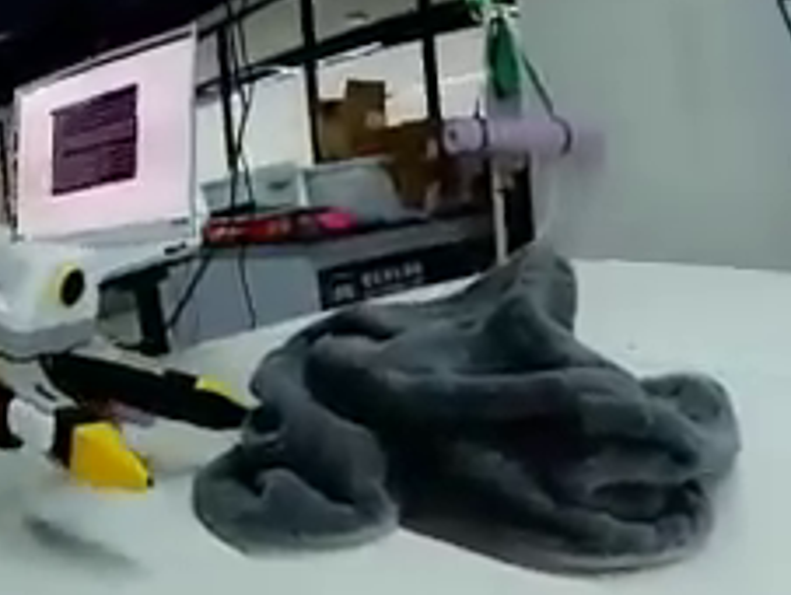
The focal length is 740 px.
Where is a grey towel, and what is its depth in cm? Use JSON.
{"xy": [463, 418], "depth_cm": 37.0}
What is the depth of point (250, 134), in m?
4.807
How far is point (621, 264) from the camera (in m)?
1.239
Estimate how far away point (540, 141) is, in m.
2.594
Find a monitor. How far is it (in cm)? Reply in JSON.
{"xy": [103, 131], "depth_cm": 78.6}
